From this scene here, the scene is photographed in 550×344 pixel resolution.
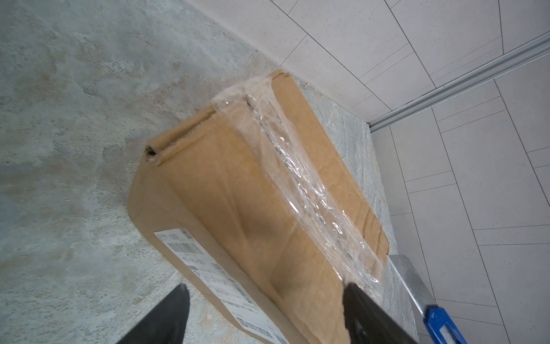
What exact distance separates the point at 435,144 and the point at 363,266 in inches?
25.86

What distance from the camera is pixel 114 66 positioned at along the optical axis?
224 millimetres

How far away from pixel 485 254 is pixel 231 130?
0.737 meters

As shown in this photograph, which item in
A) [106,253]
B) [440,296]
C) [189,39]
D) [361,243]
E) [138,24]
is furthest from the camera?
[440,296]

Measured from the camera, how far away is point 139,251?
0.196 meters

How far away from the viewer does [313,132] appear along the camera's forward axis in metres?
0.156

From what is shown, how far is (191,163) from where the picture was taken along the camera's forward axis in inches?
3.42

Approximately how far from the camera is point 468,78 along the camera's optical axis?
0.536 metres

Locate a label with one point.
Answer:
(205, 268)

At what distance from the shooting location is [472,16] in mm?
393

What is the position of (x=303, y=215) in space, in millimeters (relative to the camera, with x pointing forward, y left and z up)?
(125, -24, -20)

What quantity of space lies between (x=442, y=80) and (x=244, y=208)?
0.757 metres

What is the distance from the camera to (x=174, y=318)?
7.7 centimetres

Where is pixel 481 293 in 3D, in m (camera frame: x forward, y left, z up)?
(0.496, -0.561, -0.266)

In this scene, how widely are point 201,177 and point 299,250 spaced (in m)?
0.070

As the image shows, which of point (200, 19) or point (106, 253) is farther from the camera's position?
point (200, 19)

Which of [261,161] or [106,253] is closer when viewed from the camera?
[261,161]

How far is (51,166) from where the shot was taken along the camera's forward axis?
17.2cm
